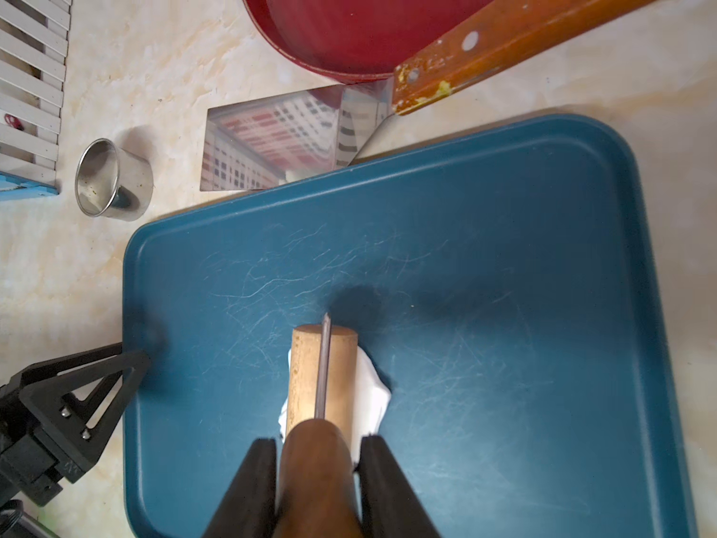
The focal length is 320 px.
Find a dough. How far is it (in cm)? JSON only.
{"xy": [369, 395], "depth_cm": 19.4}
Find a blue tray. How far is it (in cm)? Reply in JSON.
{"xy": [498, 296], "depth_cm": 17.8}
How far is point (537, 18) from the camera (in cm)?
11.1
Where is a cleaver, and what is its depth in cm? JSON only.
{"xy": [270, 147], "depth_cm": 25.4}
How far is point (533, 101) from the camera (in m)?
0.179
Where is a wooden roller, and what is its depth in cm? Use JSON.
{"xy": [302, 375], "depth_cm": 16.3}
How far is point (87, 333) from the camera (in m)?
0.345
